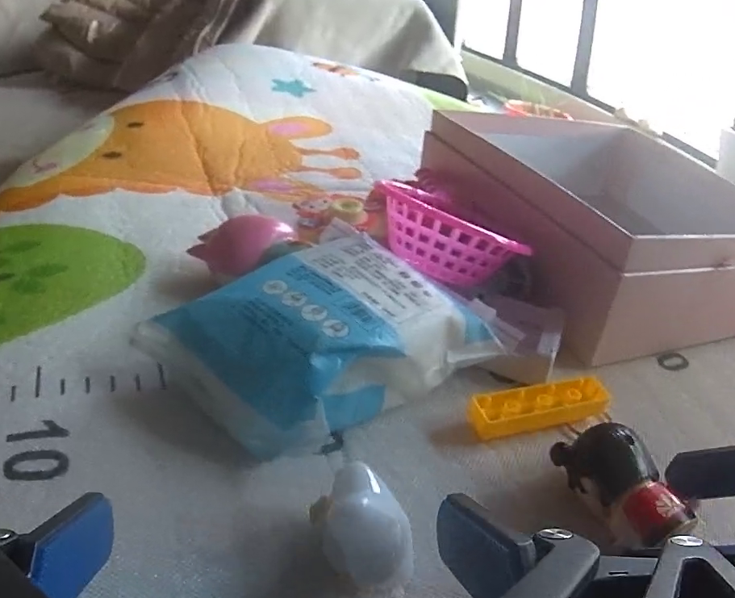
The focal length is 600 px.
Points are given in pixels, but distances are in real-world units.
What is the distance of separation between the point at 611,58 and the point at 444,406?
3.107 meters

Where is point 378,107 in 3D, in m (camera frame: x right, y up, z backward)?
(0.016, 0.195, -0.596)

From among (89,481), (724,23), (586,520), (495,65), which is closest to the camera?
(89,481)

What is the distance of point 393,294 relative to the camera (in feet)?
0.737

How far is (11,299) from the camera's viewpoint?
0.260m

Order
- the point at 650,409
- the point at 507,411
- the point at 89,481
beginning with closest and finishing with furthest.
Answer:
the point at 89,481
the point at 507,411
the point at 650,409

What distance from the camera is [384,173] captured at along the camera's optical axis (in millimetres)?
474

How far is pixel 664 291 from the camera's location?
269 mm

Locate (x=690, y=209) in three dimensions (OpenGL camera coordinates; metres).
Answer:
(0.250, 0.072, -0.414)

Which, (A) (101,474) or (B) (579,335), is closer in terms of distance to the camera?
(A) (101,474)

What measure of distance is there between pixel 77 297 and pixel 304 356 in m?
0.140

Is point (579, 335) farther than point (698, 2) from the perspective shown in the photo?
No

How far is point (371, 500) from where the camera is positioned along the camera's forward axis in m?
0.152

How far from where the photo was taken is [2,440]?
180 millimetres

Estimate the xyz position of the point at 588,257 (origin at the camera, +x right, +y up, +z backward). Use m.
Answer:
(0.103, 0.020, -0.266)

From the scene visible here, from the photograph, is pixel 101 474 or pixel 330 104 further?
pixel 330 104

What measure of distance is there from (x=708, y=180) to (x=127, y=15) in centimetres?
97.9

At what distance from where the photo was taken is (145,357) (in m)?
0.236

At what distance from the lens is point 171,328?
0.690 feet

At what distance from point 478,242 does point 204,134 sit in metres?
0.297

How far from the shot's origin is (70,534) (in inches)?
4.11

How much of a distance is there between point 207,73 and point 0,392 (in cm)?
47.5

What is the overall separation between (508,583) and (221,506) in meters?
0.109
